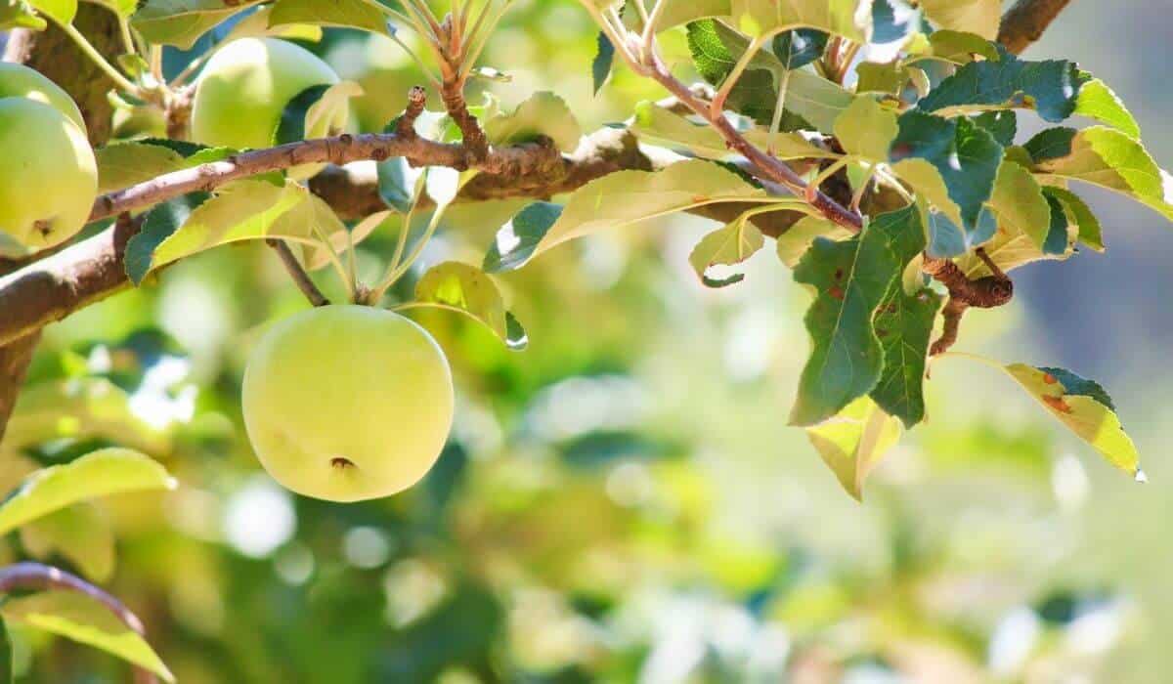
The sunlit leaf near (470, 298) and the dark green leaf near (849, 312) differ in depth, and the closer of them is the dark green leaf.
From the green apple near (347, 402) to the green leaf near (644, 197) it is 0.12m.
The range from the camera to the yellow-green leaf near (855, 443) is 0.74m.
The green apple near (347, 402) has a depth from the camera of 0.67m.
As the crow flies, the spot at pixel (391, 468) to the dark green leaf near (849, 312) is 0.16m.
